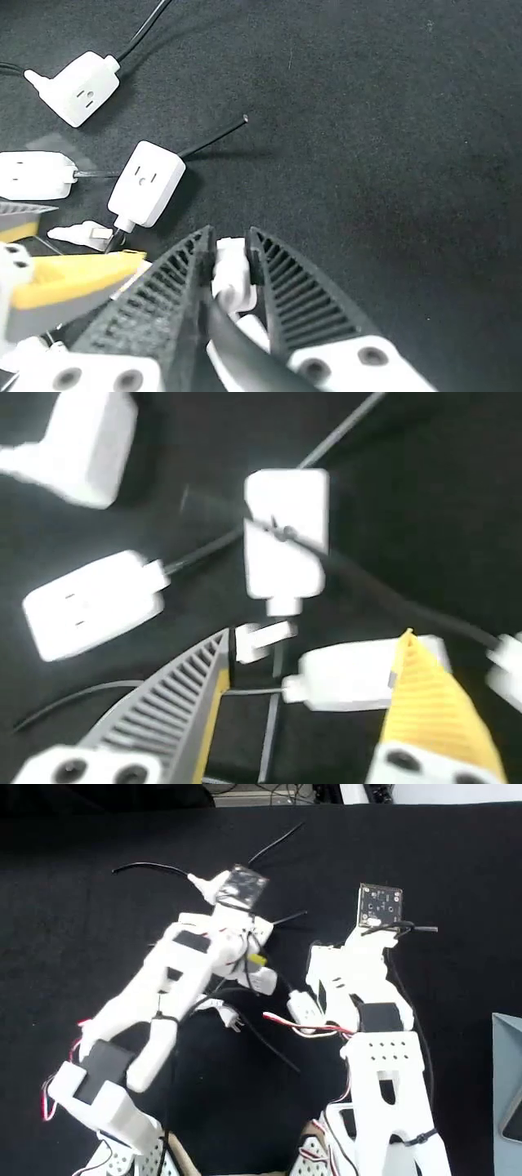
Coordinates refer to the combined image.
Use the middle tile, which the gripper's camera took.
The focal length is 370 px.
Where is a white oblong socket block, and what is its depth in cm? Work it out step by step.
Location: (347, 678)
Endpoints: (339, 644), (342, 711)
Size in pixels = sqrt((342 - 339)**2 + (711 - 644)**2) = 67 px
Physical size ~ 2.6 cm
Depth = focal length * physical size / size in pixels = 370 * 2.6 / 67 = 14.4 cm
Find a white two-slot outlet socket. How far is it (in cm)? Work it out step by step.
Location: (89, 604)
Endpoints: (32, 633), (163, 571)
Size in pixels = sqrt((163 - 32)**2 + (633 - 571)**2) = 145 px
Physical size ~ 5.7 cm
Depth = focal length * physical size / size in pixels = 370 * 5.7 / 145 = 14.5 cm
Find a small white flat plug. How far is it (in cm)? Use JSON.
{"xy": [261, 638], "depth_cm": 14.1}
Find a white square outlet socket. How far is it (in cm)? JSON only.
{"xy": [286, 515], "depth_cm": 13.9}
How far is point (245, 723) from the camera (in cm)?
15.8
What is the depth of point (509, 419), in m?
0.156
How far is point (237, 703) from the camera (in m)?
0.158
